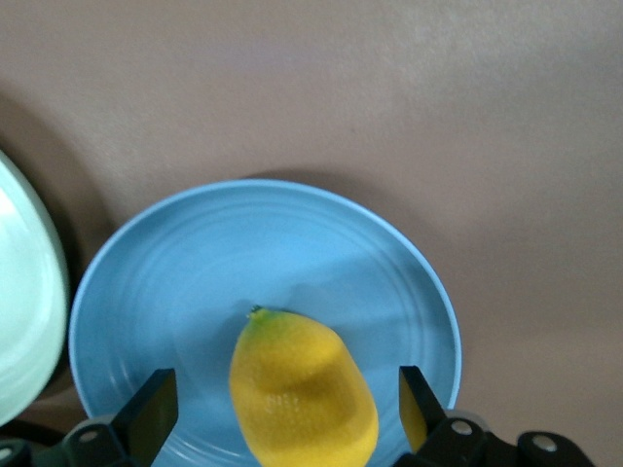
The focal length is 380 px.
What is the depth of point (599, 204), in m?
0.189
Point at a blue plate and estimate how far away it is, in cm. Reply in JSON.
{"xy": [175, 283], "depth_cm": 19.6}
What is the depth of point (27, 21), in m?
0.175
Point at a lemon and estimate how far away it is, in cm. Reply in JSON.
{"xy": [304, 386], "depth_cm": 15.5}
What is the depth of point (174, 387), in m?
0.149
